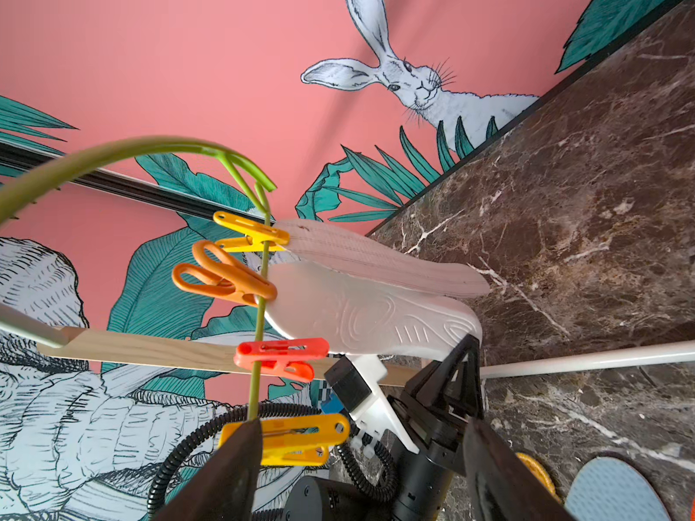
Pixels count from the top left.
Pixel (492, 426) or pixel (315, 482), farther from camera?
Pixel (492, 426).
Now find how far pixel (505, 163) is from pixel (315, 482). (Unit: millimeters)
432 millimetres.
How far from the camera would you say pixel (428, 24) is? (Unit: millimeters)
356 millimetres.
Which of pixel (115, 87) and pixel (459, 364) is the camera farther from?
Pixel (115, 87).
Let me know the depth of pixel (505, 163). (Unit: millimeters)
416 millimetres.
